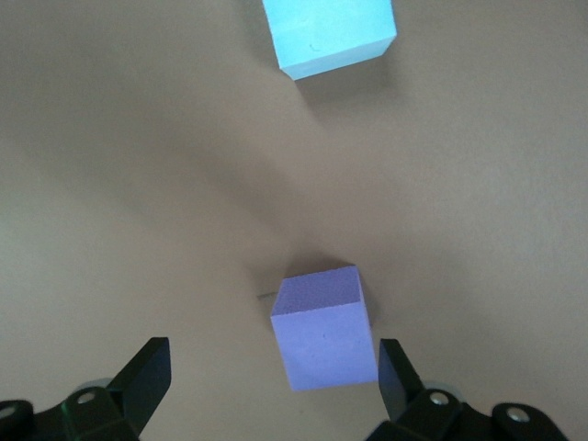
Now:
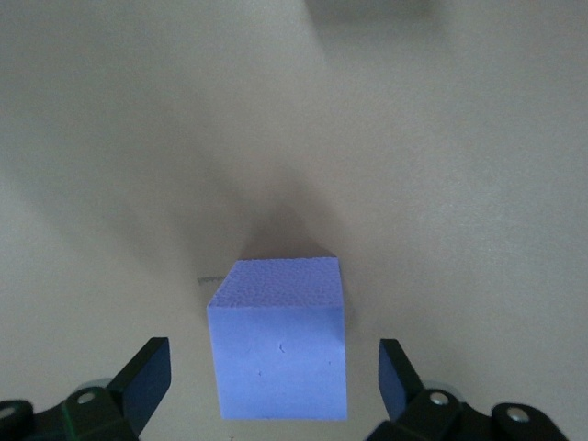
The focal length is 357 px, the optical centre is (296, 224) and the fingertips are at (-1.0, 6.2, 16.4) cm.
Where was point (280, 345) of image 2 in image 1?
[323, 335]
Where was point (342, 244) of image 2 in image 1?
[358, 255]
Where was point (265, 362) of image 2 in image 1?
[315, 348]
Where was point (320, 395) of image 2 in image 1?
[357, 365]
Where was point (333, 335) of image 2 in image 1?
[359, 323]
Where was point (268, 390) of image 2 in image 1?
[321, 366]
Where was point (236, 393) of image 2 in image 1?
[299, 372]
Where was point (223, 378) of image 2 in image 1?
[288, 362]
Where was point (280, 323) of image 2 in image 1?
[321, 320]
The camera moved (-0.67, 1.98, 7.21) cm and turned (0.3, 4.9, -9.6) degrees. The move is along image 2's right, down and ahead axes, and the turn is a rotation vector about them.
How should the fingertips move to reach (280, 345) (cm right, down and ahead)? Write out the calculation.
Same point in image 1: (323, 335)
Lens distortion: small
Without the rotation = (323, 335) rotated by (-0.3, -4.9, 9.6) degrees = (274, 337)
Shift in y = 337 - 345 = -8 px, too small to triangulate
Depth ~ 14.8 cm
Right of the camera = (x - centre x) * depth / focal length = (280 - 296) * 14.8 / 357 = -0.7 cm
Down from the camera = (y - centre y) * depth / focal length = (345 - 224) * 14.8 / 357 = 5.0 cm
Offset = (right, down, depth) - fingertips = (-0.7, 5.0, 14.8) - (-1.0, 6.2, 16.4) = (0.3, -1.2, -1.6) cm
If I closed now, would that point be between the fingertips? maybe
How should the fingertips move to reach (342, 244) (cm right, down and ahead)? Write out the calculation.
Same point in image 1: (358, 255)
Lens distortion: small
Without the rotation = (358, 255) rotated by (-0.3, -4.9, 9.6) degrees = (321, 264)
Shift in x = 321 - 342 = -21 px
Pixels from centre = 321 - 296 = 25 px
Depth = (focal length * move right - pixels from centre * move ahead) / shift = (357 * (-0.67) - 25 * 7.21) / (-21) = (-239.19 - 180.25) / (-21) = -419.44 / (-21) = 20.0 cm
Right of the camera = (x - centre x) * depth / focal length = (342 - 296) * 20.0 / 357 = 2.6 cm
Down from the camera = (y - centre y) * depth / focal length = (244 - 224) * 20.0 / 357 = 1.1 cm
Offset = (right, down, depth) - fingertips = (2.6, 1.1, 20.0) - (-1.0, 6.2, 16.4) = (3.6, -5.1, 3.6) cm
If I closed now, would that point be between the fingertips? no
